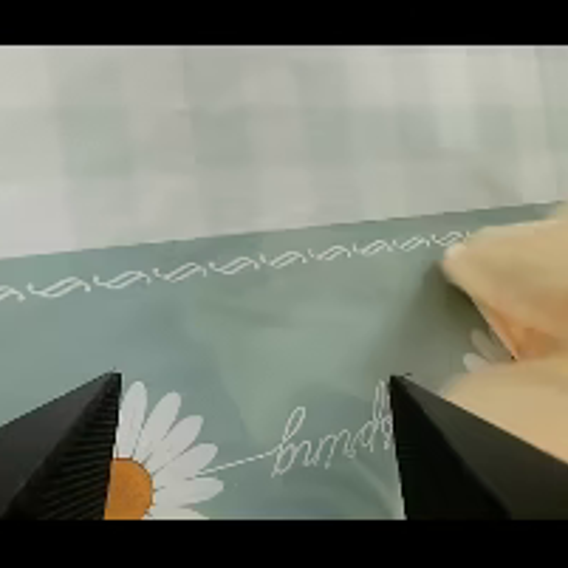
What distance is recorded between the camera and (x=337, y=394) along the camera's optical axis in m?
0.427

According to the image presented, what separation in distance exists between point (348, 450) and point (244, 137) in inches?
8.08

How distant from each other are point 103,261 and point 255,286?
0.304 ft

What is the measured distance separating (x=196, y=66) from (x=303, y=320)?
16.6 cm

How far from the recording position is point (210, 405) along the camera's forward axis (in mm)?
384

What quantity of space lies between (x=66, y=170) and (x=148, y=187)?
0.045m

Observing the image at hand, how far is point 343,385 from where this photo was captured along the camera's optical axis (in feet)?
1.410

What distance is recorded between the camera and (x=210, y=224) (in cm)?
39.7

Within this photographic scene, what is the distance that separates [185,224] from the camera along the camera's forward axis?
389mm

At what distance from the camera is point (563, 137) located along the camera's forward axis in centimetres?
55.8

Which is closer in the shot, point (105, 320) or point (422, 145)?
point (105, 320)

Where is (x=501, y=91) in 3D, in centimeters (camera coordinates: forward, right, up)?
(52.7, 16.7, 14.7)

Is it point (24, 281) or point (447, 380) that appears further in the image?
point (447, 380)

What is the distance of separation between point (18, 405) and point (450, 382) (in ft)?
0.936

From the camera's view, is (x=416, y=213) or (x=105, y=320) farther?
(x=416, y=213)

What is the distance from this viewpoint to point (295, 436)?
409 mm

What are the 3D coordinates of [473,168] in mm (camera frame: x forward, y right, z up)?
(506, 139, 85)

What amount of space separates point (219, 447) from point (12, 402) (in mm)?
115

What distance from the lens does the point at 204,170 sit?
398 mm

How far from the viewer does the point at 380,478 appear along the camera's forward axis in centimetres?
43.5

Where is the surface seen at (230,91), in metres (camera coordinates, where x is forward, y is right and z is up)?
(0.412, -0.033, 0.116)
